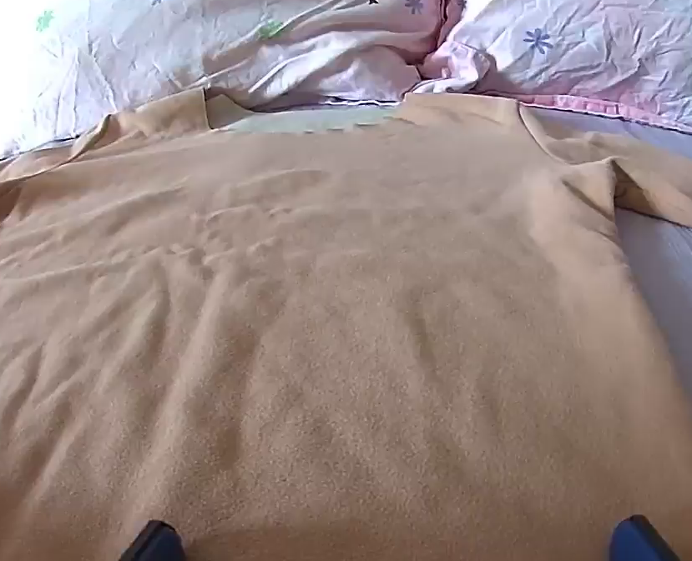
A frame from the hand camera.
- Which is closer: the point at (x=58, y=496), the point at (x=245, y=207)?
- the point at (x=58, y=496)
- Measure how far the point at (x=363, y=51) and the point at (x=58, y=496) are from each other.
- 16.1 inches
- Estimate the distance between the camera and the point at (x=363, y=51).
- 16.8 inches
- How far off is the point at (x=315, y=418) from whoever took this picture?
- 5.8 inches
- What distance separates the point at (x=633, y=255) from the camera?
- 9.7 inches
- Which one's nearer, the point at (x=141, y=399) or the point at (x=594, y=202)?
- the point at (x=141, y=399)
